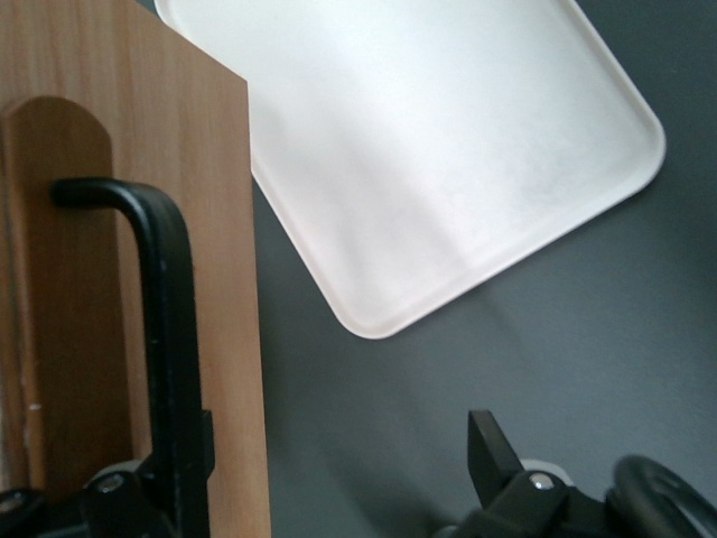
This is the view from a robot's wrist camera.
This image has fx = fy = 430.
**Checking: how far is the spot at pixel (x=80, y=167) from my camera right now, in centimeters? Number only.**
12.9

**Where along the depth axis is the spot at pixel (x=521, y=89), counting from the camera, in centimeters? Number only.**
32.8

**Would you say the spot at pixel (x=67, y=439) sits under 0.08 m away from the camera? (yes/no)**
no

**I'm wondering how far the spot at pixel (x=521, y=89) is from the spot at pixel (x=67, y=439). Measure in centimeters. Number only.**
34.5

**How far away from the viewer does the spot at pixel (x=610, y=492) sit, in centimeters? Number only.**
9.2

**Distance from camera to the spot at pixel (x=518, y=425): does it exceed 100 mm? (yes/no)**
yes

